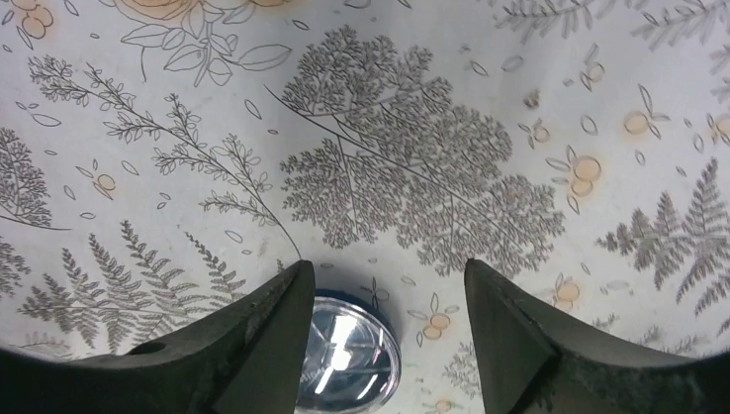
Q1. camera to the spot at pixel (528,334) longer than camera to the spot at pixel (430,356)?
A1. No.

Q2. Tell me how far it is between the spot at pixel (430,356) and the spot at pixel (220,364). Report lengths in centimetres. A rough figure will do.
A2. 16cm.

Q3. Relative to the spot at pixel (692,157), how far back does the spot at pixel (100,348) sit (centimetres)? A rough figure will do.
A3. 8cm.

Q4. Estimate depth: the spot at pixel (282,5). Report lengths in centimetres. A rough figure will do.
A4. 15cm.

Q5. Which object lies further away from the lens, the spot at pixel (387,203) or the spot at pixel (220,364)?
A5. The spot at pixel (387,203).

